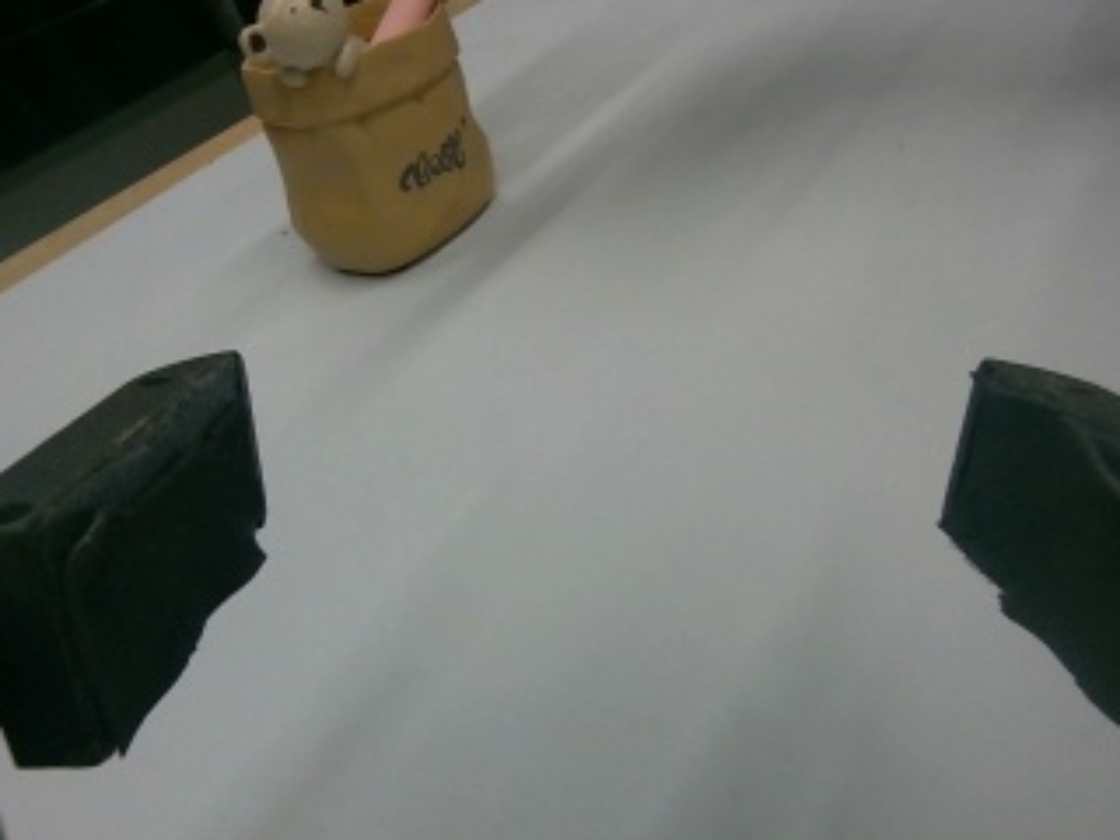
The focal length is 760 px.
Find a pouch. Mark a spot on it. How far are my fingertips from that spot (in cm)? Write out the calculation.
Where the fingertips would meet: pixel (617, 433), depth ≈ 11.2 cm
Pouch: pixel (376, 138), depth ≈ 26.2 cm
Forward = object depth − fingertip depth = 26.2 − 11.2 = 15.0 cm
Right of the fingertips ≈ -7.0 cm
Down from the fingertips ≈ -9.9 cm
Total distance = √(forward² + right² + down²) = √(15.0² + (-7.0)² + (-9.9)²) = 19.3 cm
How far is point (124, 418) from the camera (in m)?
0.081
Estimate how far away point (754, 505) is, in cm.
18.1
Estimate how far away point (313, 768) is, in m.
0.156
